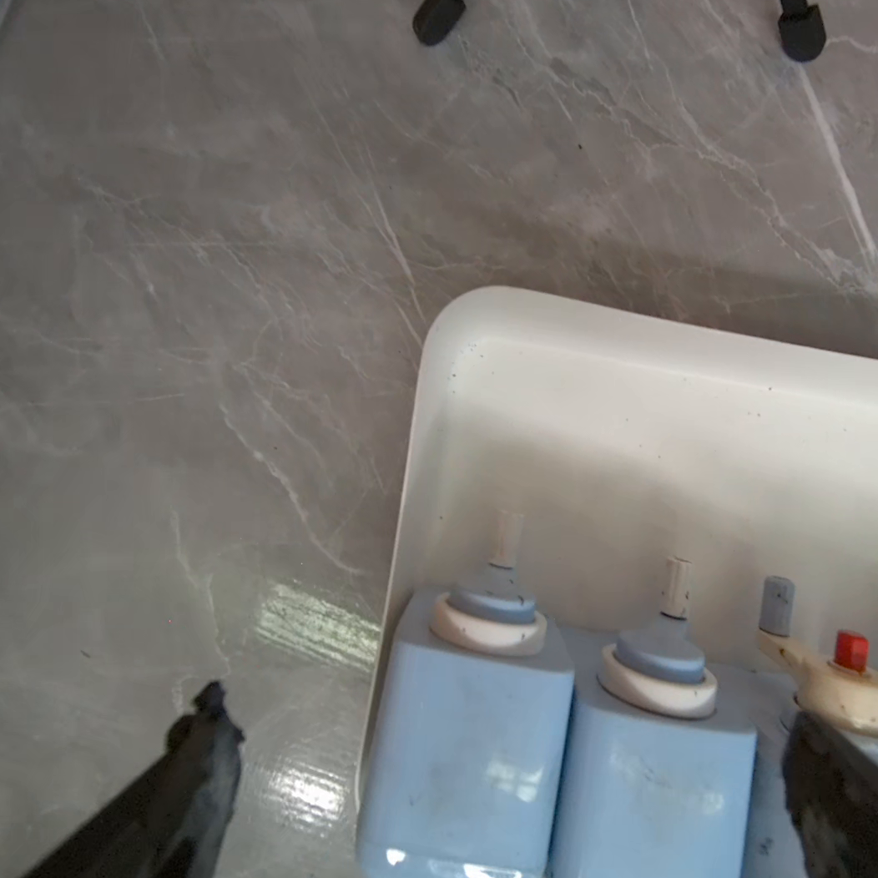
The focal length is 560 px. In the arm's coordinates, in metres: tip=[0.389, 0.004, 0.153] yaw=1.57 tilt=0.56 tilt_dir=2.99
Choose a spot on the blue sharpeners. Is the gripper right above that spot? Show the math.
Blue sharpeners: at (469, 758)
Where the gripper would land: (497, 639)
Error right in the picture ≈ -0.008 m
Error up in the picture ≈ -0.028 m
Picture right, in the arm's axes = (cos(yaw), sin(yaw)) = (cos(1.57), sin(1.57)) = (0.001, 1.000)
Picture up, in the arm's axes = (-sin(yaw), cos(yaw)) = (-1.000, 0.001)
Move = error right × picture right + error up × picture up = -0.008 × (0.001, 1.000) + (-0.028) × (-1.000, 0.001) = (0.028, -0.008) m
Target = tip + move = (0.389, 0.004) + (0.028, -0.008) = (0.417, -0.004) m
Distance to move = √(0.028² + (-0.008)²) = 0.029 m
Lined up (within 0.02 m)? 0.029 ≥ 0.02, so no
